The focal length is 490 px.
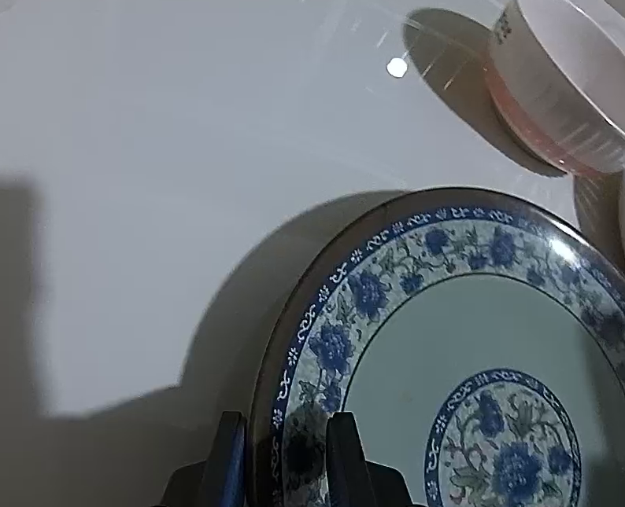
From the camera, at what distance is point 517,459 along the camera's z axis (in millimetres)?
153

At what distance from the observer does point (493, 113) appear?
0.251 metres

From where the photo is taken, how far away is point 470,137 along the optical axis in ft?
0.764

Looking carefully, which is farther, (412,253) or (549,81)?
(549,81)

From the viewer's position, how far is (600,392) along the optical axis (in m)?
0.177

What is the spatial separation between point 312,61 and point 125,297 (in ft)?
0.456

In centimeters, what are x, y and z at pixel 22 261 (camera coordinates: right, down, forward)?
(-9.1, 0.1, 13.4)

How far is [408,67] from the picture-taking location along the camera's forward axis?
0.239 m

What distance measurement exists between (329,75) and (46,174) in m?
0.131

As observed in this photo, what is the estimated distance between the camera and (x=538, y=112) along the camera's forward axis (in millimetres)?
204

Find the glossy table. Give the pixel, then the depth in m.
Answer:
(59, 123), 0.158 m

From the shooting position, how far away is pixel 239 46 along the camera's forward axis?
204 millimetres

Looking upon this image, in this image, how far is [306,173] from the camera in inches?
7.30

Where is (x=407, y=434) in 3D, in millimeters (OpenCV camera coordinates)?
(30, 56, 142)

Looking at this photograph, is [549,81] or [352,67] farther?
[352,67]

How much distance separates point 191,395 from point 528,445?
0.122m

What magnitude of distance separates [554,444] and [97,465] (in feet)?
0.534

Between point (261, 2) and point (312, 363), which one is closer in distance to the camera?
point (312, 363)

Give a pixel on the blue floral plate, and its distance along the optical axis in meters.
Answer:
[460, 398], 0.155 meters
